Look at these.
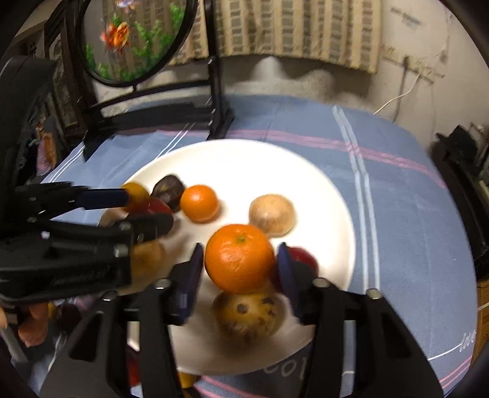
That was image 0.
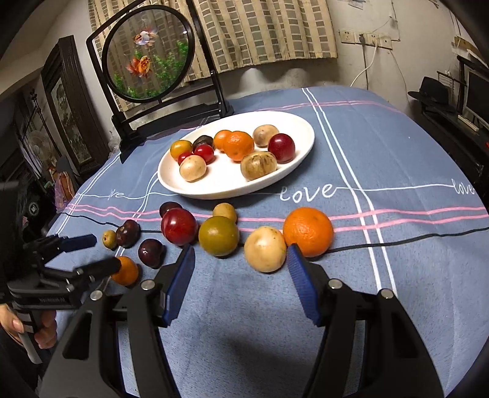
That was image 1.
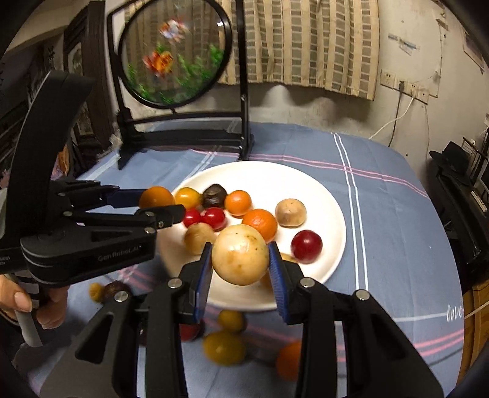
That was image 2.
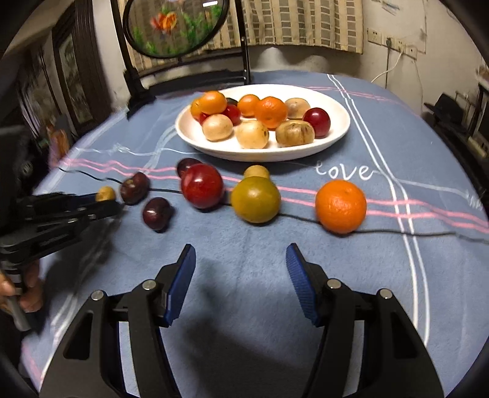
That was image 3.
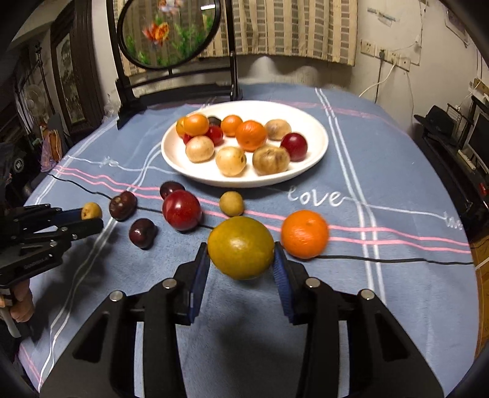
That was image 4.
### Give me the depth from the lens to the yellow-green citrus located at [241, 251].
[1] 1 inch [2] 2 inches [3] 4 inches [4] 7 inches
[3] 4 inches

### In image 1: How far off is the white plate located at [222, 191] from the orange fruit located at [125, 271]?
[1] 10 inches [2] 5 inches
[2] 5 inches

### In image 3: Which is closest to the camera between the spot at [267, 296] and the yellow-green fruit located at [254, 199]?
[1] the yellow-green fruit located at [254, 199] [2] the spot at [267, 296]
[2] the spot at [267, 296]

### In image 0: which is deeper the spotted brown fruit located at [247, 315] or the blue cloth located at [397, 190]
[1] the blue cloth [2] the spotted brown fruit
[1] the blue cloth

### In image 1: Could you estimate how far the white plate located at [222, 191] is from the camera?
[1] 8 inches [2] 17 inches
[1] 8 inches

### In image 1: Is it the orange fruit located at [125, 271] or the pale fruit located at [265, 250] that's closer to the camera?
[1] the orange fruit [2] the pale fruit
[2] the pale fruit

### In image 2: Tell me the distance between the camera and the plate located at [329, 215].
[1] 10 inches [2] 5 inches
[1] 10 inches

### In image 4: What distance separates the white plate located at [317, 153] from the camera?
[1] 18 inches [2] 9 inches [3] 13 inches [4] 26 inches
[2] 9 inches

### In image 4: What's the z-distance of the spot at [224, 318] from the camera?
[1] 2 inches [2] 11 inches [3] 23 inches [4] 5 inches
[4] 5 inches

